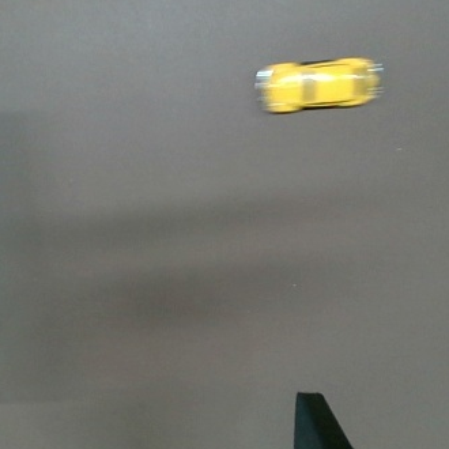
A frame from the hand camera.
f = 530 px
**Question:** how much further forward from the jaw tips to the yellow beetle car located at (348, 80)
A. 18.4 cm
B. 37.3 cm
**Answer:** B.

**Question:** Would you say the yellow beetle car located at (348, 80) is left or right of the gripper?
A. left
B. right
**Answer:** B.

